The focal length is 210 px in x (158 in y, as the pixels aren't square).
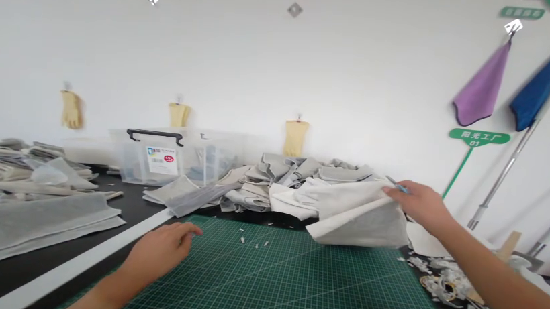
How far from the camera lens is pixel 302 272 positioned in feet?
1.286

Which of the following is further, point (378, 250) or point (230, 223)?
point (230, 223)

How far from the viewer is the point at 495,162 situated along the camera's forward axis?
114.4 cm

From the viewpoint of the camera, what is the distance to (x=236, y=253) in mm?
454

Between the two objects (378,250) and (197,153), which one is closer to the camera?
(378,250)

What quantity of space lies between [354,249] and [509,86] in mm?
1301

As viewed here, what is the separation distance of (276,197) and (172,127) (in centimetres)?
112.6

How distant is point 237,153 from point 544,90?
5.259 ft

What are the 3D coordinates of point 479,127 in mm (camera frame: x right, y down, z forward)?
(1149, -207, 1098)

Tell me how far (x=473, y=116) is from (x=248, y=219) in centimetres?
132.7

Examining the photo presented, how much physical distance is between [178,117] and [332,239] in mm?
1382

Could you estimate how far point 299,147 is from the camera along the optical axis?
1274 mm

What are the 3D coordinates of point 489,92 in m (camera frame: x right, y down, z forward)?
(1.066, -0.413, 1.002)

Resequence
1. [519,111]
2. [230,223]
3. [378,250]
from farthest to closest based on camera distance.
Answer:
1. [519,111]
2. [230,223]
3. [378,250]

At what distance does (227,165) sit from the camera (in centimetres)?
112.5

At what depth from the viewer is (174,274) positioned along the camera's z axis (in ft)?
1.244

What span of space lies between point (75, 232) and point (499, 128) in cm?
187.6

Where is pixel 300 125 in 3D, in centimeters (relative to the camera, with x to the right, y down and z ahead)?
(15.7, -22.2, 127.6)

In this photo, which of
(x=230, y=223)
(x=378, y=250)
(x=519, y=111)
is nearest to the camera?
(x=378, y=250)

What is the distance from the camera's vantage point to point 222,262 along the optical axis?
16.45 inches

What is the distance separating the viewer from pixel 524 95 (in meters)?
0.976

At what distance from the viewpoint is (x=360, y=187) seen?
420 mm

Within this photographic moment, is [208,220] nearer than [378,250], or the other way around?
[378,250]
